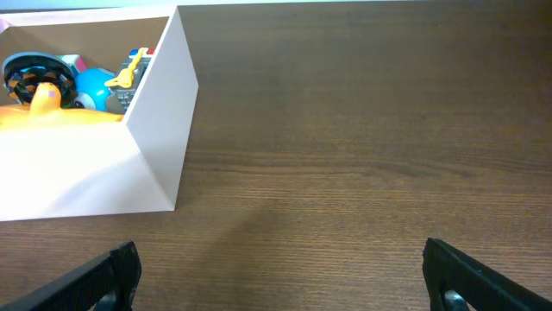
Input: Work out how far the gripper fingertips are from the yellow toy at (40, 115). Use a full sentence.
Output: The yellow toy at (40, 115) sits 0.25 meters from the gripper's fingertips.
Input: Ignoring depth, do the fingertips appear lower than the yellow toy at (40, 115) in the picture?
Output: Yes.
